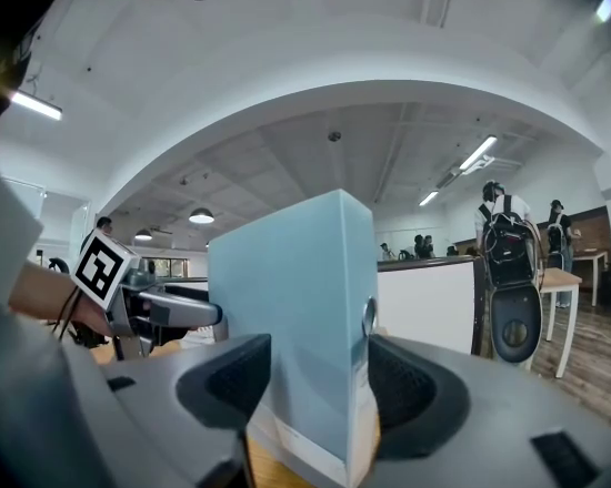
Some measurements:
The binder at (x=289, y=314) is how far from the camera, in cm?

Roughly 9.7 centimetres.

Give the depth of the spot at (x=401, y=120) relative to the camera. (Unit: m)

Approximately 2.310 metres.

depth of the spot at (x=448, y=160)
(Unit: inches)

Roughly 124.9 inches from the viewpoint.

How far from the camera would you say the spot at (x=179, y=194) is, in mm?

Somewhere near 4310 millimetres.

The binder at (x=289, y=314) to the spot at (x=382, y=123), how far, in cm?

Around 367.2 centimetres.

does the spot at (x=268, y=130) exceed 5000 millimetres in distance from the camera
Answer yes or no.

no

